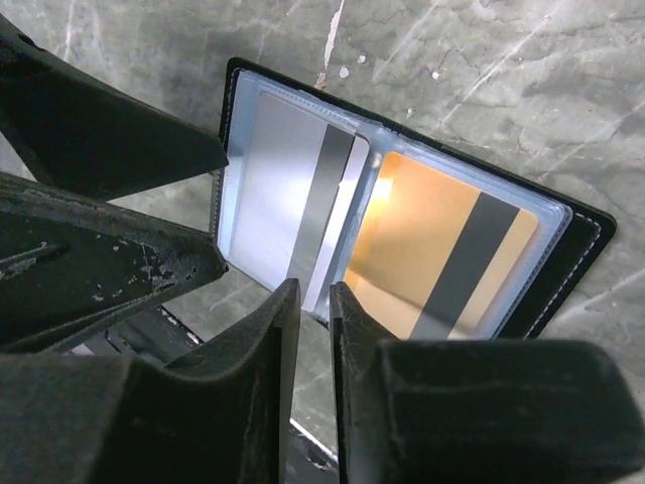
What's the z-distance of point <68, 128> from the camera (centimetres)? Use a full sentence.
From the lens, point <68, 128> is about 15.3 centimetres away.

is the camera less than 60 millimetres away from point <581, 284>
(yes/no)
no

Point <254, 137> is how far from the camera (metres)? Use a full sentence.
The estimated depth of point <254, 137> from the camera is 0.173 metres.

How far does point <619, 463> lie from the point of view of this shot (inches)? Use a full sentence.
The distance from the camera to point <619, 463> is 1.1 inches.

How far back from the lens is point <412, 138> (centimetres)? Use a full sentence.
From the viewpoint of this photo, point <412, 138> is 14.1 centimetres away.

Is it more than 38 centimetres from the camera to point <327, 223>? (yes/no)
no

